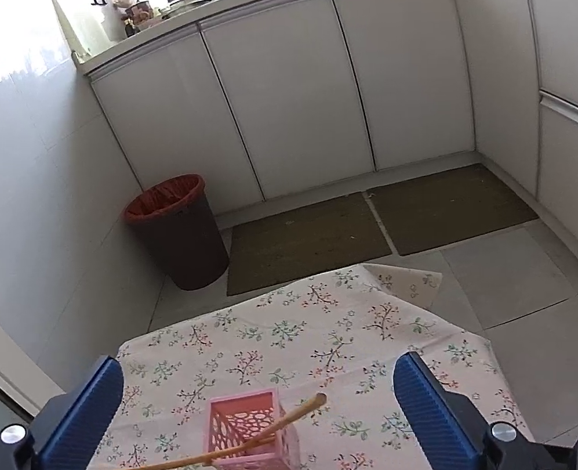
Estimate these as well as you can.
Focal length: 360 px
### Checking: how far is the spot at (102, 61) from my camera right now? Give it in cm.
91.0

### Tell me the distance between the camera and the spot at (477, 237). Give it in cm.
93.1

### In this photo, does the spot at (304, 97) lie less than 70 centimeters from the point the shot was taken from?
Nope

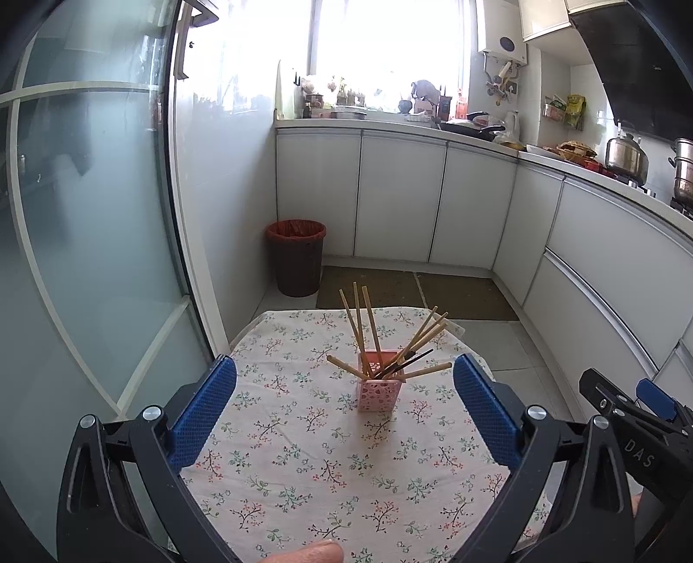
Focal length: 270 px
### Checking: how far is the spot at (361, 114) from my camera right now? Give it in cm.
135.4

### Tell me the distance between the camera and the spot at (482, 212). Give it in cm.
121.8

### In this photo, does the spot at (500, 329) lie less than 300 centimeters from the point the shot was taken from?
Yep

